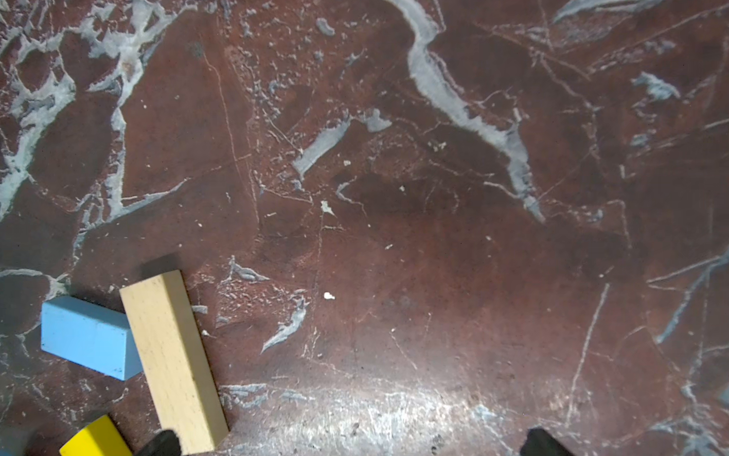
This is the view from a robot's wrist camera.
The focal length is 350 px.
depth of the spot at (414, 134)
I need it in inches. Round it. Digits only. 6
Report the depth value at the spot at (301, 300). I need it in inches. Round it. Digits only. 7
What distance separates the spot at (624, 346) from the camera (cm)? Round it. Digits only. 14
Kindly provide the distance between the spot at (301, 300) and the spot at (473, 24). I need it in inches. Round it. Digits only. 5
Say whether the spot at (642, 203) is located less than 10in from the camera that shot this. Yes.
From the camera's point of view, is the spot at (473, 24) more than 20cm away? No.
